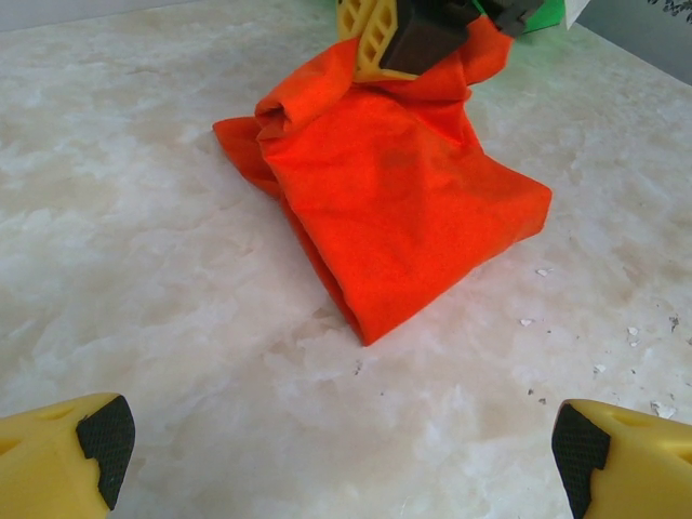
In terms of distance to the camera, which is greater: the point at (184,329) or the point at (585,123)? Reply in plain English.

Looking at the point at (184,329) and the point at (585,123), the one further back is the point at (585,123).

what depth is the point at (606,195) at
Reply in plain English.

Measured from the camera, the point at (606,195) is 389 mm away.

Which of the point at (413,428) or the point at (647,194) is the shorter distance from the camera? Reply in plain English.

In the depth comparison of the point at (413,428) and the point at (647,194), the closer one is the point at (413,428).

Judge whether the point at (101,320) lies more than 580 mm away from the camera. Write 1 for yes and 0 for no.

0

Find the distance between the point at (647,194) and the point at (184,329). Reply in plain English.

In the real scene, the point at (647,194) and the point at (184,329) are separated by 425 mm, point to point.

